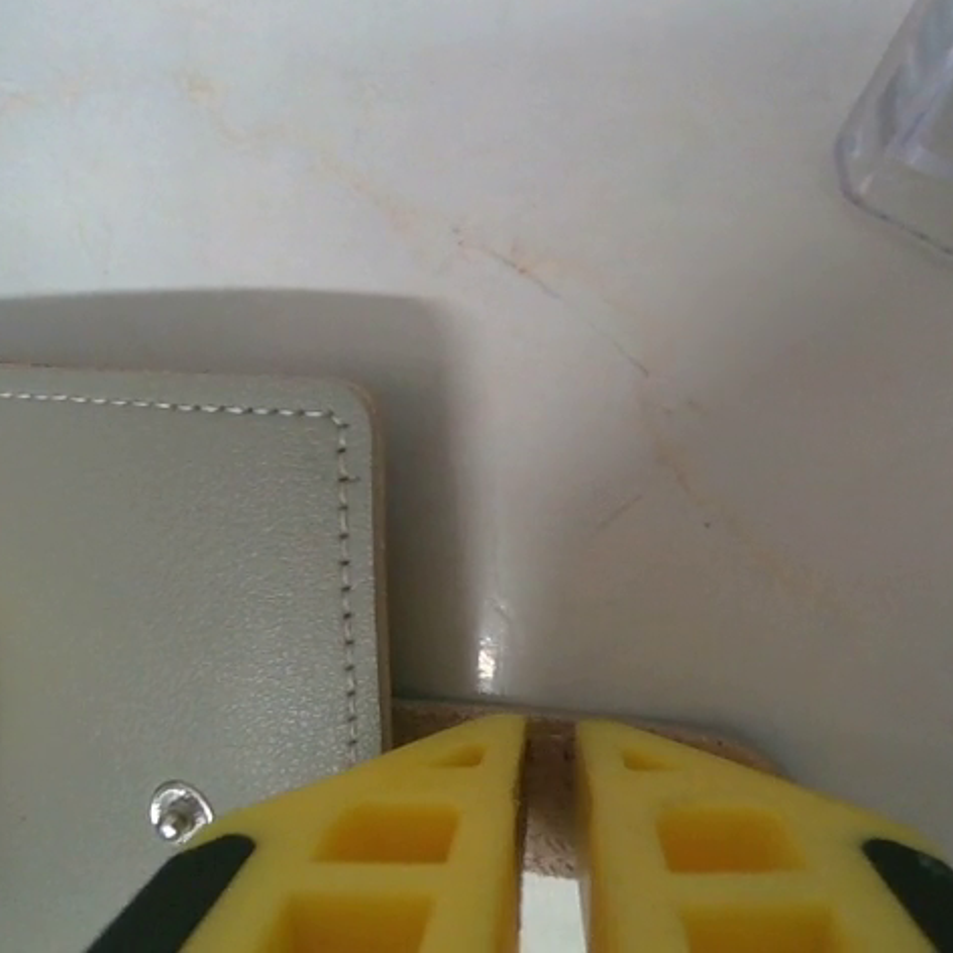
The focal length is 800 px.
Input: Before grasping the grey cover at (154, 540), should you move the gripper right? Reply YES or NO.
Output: NO
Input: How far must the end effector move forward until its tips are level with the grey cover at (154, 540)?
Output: 12 mm
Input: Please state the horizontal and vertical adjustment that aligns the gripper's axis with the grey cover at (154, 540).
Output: 48 mm to the left and 22 mm up
